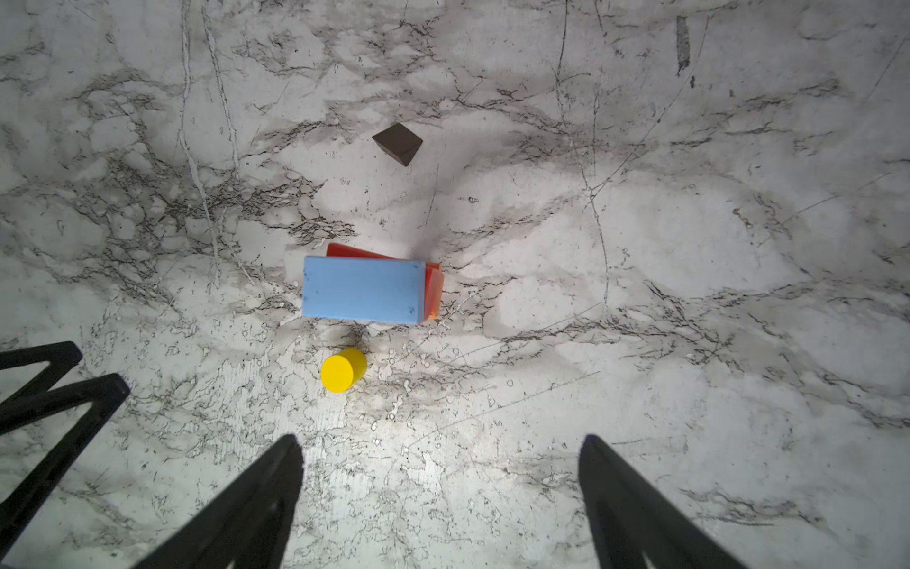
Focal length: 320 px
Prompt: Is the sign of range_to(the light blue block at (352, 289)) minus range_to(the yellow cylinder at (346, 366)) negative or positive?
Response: negative

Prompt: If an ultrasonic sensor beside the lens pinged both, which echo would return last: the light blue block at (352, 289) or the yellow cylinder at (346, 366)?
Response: the yellow cylinder

